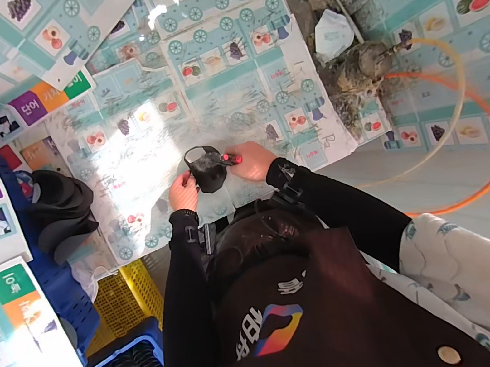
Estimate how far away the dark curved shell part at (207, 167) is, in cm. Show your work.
Edges: (195, 146), (218, 190)
Physical size ≈ 14.3 cm
Size in pixels = √((218 - 195)² + (190 - 146)²) = 50 px
Focal length ≈ 240 px
Depth = focal length × physical size / size in pixels = 240 × 14.3 / 50 = 68.6 cm
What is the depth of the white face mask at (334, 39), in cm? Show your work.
Edges: (325, 9), (325, 63)
Physical size ≈ 15.9 cm
Size in pixels = 63 - 9 = 54 px
Depth = focal length × physical size / size in pixels = 240 × 15.9 / 54 = 70.7 cm
